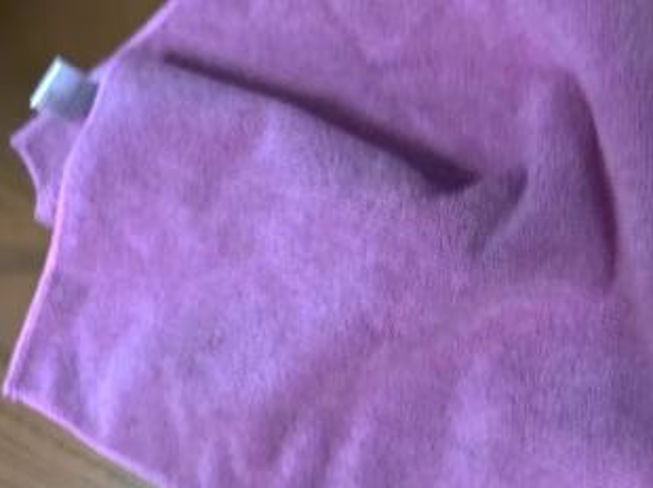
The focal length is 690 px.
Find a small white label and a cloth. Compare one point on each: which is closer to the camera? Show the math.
Small white label: at (68, 89), depth ≈ 25.7 cm
Cloth: at (418, 324), depth ≈ 21.7 cm
Comparison: 21.7 < 25.7
Closer to the camera: cloth
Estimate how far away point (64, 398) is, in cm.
27.9
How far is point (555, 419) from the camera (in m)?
0.207
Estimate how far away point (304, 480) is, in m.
0.238
